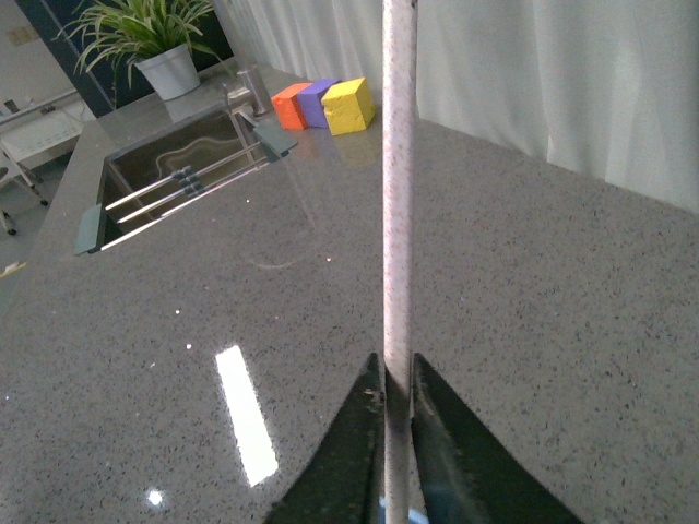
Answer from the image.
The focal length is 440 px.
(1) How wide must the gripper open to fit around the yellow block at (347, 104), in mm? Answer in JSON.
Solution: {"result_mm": 74}
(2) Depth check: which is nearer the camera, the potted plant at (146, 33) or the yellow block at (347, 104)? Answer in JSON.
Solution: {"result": "yellow block"}
